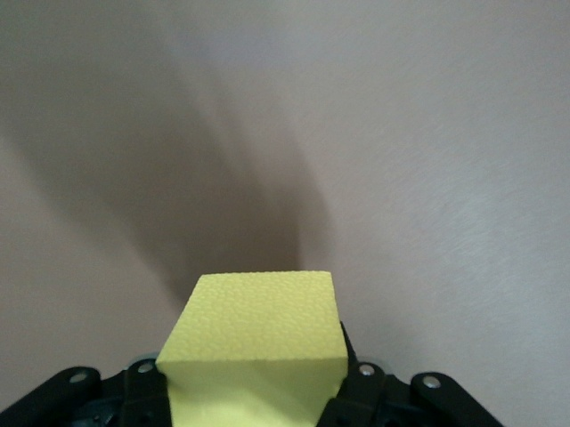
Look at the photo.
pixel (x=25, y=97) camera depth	0.175 meters.
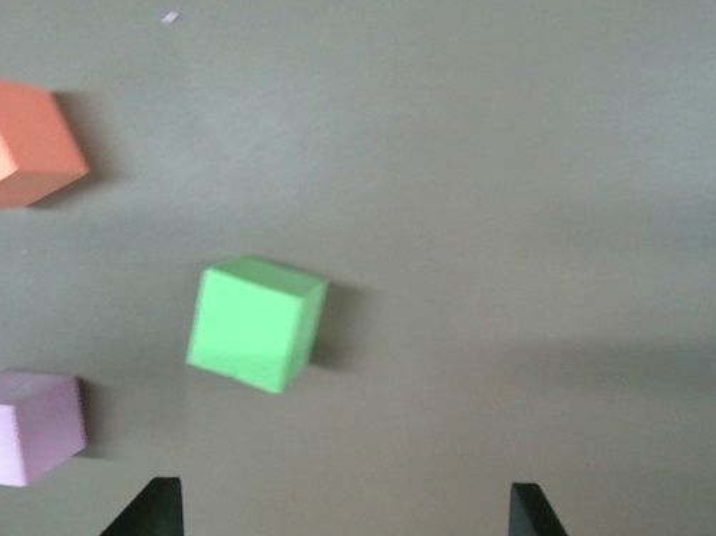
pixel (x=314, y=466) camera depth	0.394 meters.
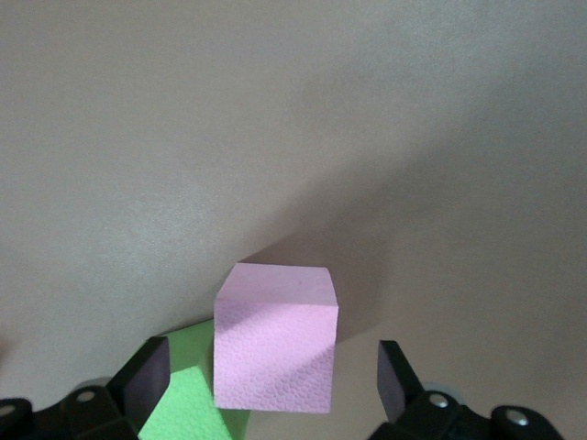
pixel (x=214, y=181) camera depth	0.224 meters.
